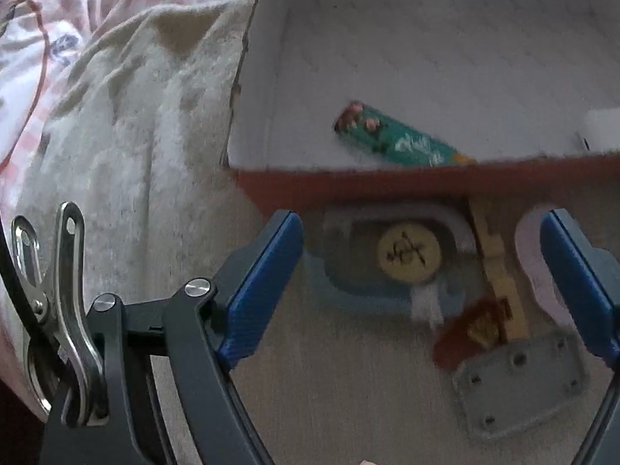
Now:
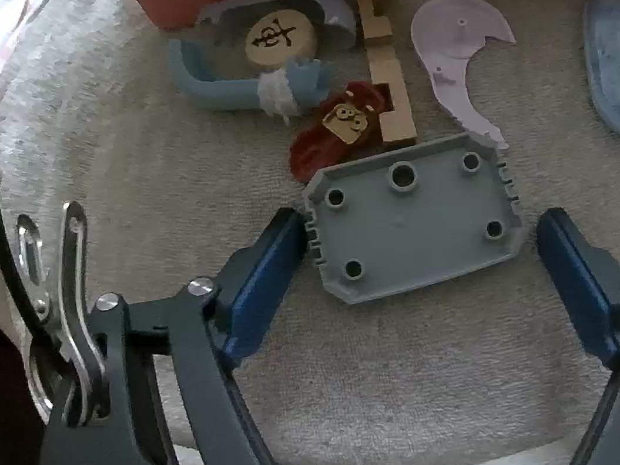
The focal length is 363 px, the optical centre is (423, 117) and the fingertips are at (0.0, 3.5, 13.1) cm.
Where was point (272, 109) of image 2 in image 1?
[422, 323]
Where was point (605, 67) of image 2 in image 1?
out of view
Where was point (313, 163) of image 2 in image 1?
[454, 356]
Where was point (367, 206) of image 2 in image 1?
[495, 381]
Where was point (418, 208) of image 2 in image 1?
[527, 378]
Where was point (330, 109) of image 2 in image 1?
[470, 322]
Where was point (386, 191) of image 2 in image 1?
[508, 370]
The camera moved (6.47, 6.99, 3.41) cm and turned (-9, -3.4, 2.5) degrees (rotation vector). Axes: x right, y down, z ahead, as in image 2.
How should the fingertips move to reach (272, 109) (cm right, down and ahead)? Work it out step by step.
Match in image 1: (422, 323)
Lens distortion: significant, but it mostly cancels in the depth
With the camera's turn undone = (422, 323) rotated by (9, 3.4, -2.5) degrees = (450, 253)
Shift in x = 450 − 272 = 178 px
Pixels from centre = 450 − 423 = 27 px
Depth = (focal length × move right − pixels from centre × move ahead) / shift = (363 × 6.47 − 27 × 3.41) / 178 = (2348.61 − 92.07) / 178 = 2256.54 / 178 = 12.7 cm
Right of the camera ≈ -5.7 cm
Down from the camera ≈ -0.3 cm
Offset = (right, down, depth) − fingertips = (-5.7, -0.3, 12.7) − (0.0, 3.5, 13.1) = (-5.7, -3.8, -0.4) cm
Between the fingers? no
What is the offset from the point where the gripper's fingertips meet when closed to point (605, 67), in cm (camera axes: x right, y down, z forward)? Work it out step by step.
Match in image 1: out of view, so can't triangulate
Depth ≈ 13.5 cm
Right of the camera ≈ 7.5 cm
Down from the camera ≈ -2.0 cm
Offset = (right, down, depth) − fingertips = (7.5, -2.0, 13.5) − (0.0, 3.5, 13.1) = (7.5, -5.5, 0.4) cm
Between the fingers? no
